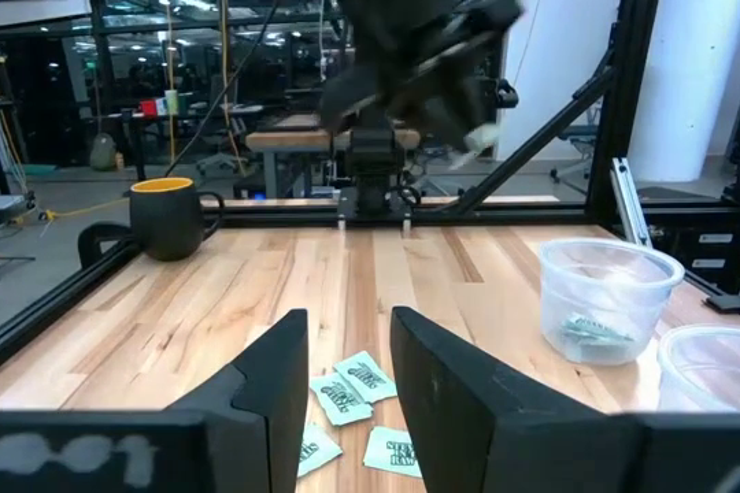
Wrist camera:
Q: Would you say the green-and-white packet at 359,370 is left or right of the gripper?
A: Right
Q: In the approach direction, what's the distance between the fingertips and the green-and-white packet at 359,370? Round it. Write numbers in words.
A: Twenty-three centimetres
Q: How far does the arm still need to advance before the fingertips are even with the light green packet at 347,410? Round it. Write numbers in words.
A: Eighteen centimetres
